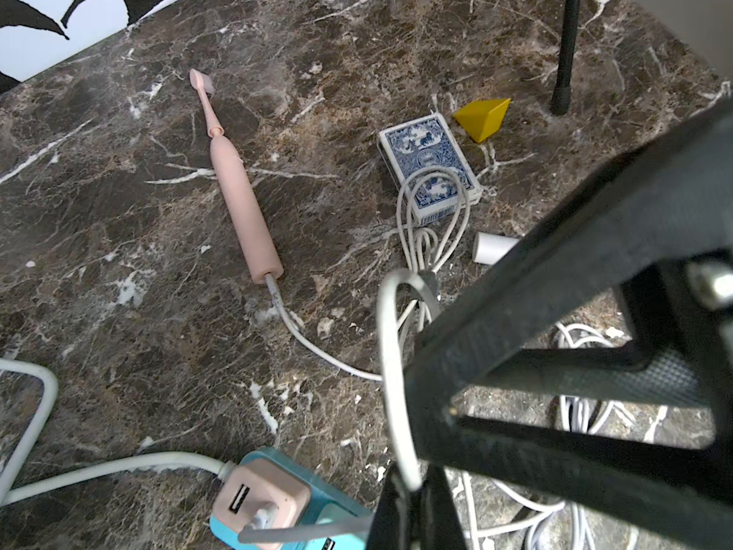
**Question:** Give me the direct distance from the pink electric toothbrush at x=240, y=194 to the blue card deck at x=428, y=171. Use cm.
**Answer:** 16.3 centimetres

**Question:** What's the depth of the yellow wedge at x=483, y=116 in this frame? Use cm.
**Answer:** 33.6 centimetres

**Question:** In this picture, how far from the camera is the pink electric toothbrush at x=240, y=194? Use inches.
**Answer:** 13.0 inches

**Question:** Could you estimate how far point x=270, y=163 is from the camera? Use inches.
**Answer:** 14.3 inches

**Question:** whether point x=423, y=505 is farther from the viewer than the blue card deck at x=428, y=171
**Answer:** nope

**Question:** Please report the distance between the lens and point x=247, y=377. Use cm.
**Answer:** 30.2 centimetres

